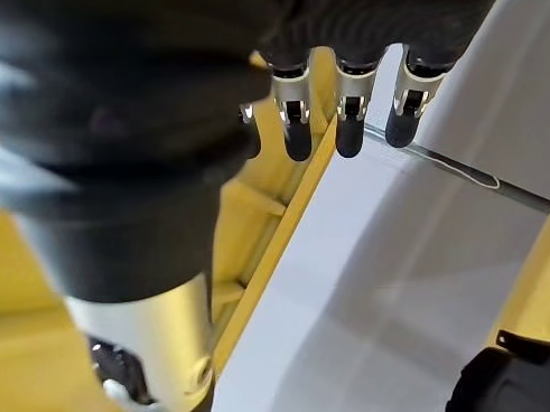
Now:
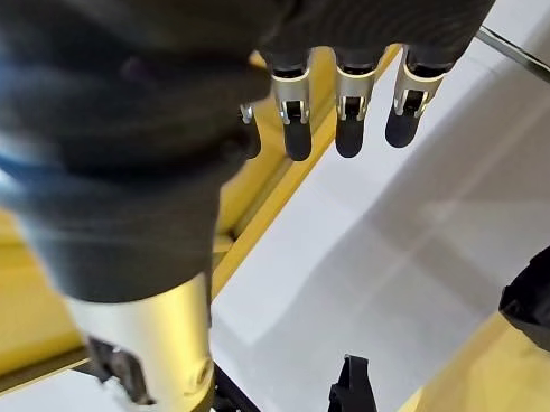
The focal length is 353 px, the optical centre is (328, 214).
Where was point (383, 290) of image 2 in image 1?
[355, 380]
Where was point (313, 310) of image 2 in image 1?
out of view
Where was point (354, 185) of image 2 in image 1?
[308, 283]
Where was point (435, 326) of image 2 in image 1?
[410, 406]
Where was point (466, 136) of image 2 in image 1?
[395, 224]
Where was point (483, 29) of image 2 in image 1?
hidden
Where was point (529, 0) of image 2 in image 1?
hidden
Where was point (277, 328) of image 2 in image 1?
out of view
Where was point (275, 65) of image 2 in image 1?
on the gripper
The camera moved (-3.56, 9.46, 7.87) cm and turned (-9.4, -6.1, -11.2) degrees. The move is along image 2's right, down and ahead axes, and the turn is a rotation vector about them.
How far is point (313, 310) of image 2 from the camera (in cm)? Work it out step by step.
Match in image 1: out of view, so can't triangulate
Estimated depth ≈ 89.6 cm
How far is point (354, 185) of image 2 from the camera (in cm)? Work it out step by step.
Match in image 1: (308, 283)
Lens distortion: small
Without the rotation = (308, 283) rotated by (9.4, 6.1, 11.2) degrees = (338, 223)
Disparity in y = 223 − 185 = 38 px
Pixels from centre = 223 − 214 = 9 px
Depth = (focal length × move down − pixels from centre × move ahead) ÷ disparity = (353 × 9.46 − 9 × 7.87) ÷ 38 = (3339.38 − 70.83) ÷ 38 = 3268.55 ÷ 38 = 86.0 cm
